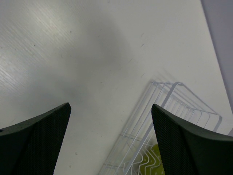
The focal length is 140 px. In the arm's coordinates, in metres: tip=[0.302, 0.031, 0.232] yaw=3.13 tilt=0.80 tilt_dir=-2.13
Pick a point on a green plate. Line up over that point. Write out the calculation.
Green plate: pixel (151, 162)
Where the gripper would land: (71, 77)
Offset right in the picture: about 0.251 m
Offset up in the picture: about -0.313 m
Picture right, in the arm's axes = (cos(yaw), sin(yaw)) = (cos(3.13), sin(3.13)) = (-1.000, 0.012)
Picture up, in the arm's axes = (-sin(yaw), cos(yaw)) = (-0.012, -1.000)
Move = offset right * picture right + offset up * picture up = 0.251 * (-1.000, 0.012) + (-0.313) * (-0.012, -1.000) = (-0.247, 0.316) m
Goal = tip + move = (0.302, 0.031) + (-0.247, 0.316) = (0.055, 0.347) m
Length of the move = sqrt((-0.247)^2 + 0.316^2) = 0.401 m
Lined up before moving (within 0.02 m)? 0.401 >= 0.02, so no
